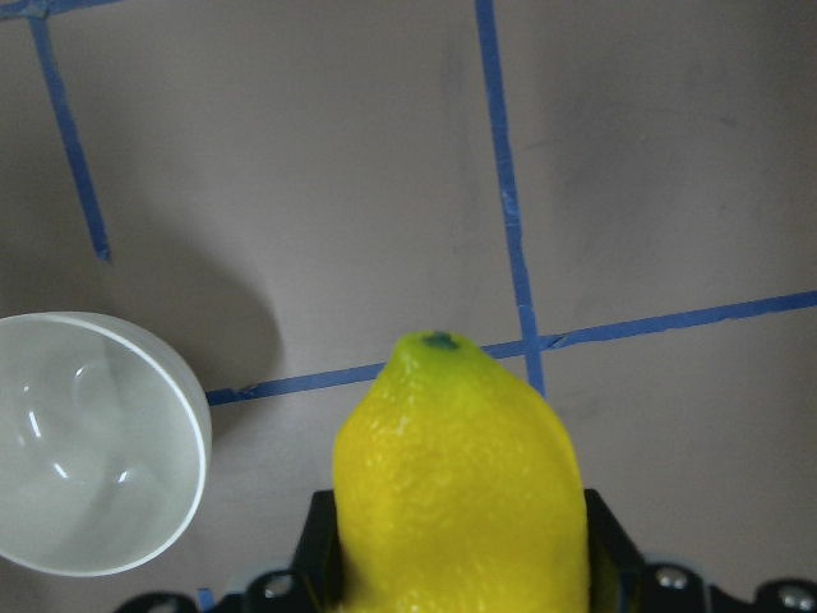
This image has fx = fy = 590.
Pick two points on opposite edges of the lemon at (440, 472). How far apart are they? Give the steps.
Physical size ≈ 6.1 cm
Endpoints: (333, 472), (578, 472)
Size in the image = 578 - 333 = 245 px
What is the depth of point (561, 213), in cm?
35.2
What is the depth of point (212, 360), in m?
0.374
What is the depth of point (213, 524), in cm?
40.4
